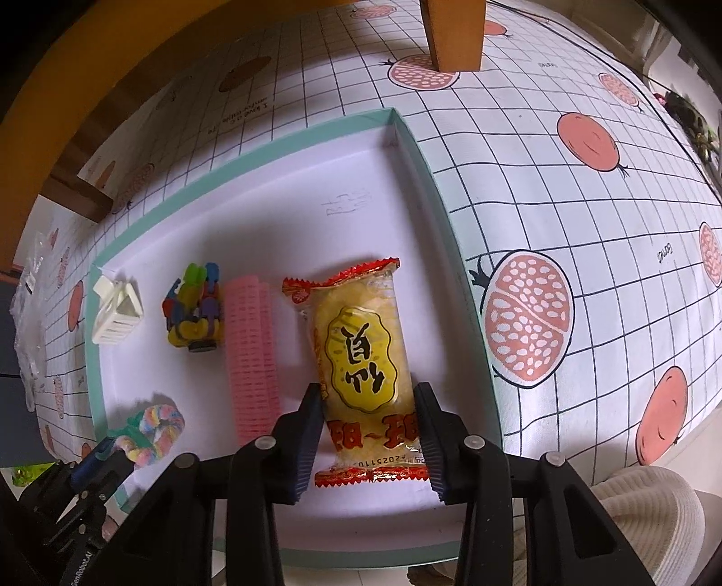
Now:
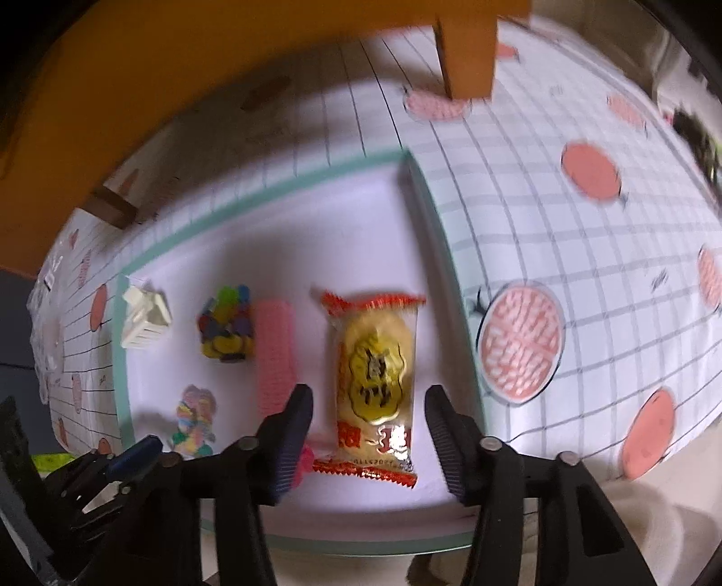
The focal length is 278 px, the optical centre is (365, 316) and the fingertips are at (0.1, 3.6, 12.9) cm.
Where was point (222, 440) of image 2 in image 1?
[197, 442]
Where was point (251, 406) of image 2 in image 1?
[223, 400]
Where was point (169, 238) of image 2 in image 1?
[140, 222]
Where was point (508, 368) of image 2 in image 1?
[517, 345]
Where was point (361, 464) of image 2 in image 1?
[369, 467]
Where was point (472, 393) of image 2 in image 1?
[480, 375]
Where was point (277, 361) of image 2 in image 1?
[249, 346]
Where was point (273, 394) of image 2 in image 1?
[244, 384]
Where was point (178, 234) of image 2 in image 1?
[148, 217]
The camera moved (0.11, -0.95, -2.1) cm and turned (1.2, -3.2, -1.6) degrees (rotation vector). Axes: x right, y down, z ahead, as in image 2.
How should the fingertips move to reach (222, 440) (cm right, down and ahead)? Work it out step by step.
Same point in image 1: (197, 442)
Lens distortion: too large to triangulate
Depth ≈ 16.9 cm
Right of the camera ≈ -10.4 cm
Down from the camera ≈ 9.0 cm
From the fingertips = (right, down, depth) - fingertips = (-10.4, 9.0, 16.9) - (0.1, 3.6, 12.9) = (-10.5, 5.4, 4.0) cm
Between the fingers? no
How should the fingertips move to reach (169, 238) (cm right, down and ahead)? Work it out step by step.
Same point in image 1: (140, 222)
Lens distortion: too large to triangulate
Depth ≈ 18.2 cm
Right of the camera ≈ -16.3 cm
Down from the camera ≈ -6.5 cm
From the fingertips = (right, down, depth) - fingertips = (-16.3, -6.5, 18.2) - (0.1, 3.6, 12.9) = (-16.4, -10.1, 5.3) cm
Between the fingers? no
